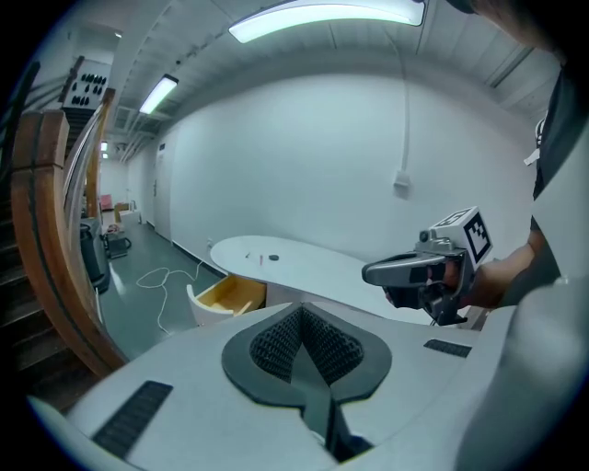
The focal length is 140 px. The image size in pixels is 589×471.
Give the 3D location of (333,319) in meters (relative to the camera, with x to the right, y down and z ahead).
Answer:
(0.023, 0.054, 0.079)

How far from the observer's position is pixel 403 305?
0.178 m

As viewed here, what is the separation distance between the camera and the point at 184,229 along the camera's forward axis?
175.3 centimetres

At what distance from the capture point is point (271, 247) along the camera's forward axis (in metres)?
0.860

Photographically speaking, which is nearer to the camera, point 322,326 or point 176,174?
point 322,326

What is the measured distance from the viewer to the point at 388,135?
71.9cm

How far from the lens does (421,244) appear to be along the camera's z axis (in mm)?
184

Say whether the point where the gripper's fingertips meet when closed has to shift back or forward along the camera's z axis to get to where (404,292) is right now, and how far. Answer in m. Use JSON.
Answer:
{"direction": "forward", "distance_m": 0.064}

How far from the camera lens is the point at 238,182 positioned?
1220 mm

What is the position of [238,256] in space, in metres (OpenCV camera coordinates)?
(-0.304, 0.112, 0.681)

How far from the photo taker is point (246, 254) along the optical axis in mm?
713

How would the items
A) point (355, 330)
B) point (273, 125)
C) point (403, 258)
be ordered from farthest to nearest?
point (273, 125) > point (403, 258) > point (355, 330)

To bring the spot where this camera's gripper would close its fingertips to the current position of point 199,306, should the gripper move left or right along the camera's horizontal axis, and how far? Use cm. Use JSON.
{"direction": "left", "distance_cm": 35.9}

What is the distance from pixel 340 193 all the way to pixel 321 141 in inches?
16.38

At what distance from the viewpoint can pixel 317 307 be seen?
0.325ft

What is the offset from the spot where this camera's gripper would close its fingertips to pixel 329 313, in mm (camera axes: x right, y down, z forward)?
(15, 3, -19)

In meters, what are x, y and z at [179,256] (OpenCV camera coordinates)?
(-1.842, 0.340, 1.783)

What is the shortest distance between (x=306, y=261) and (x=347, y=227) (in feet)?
1.332

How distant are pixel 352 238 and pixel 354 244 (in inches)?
1.77

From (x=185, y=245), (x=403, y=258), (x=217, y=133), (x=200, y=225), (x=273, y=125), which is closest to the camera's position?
(x=403, y=258)

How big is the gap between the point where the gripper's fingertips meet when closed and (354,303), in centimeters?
46.9

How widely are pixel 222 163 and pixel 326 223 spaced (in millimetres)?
1233

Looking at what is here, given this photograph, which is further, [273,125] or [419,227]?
[273,125]

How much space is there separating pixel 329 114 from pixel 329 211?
738mm

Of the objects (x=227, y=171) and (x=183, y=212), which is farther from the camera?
(x=183, y=212)

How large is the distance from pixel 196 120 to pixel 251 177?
1467mm

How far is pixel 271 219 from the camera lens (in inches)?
45.61
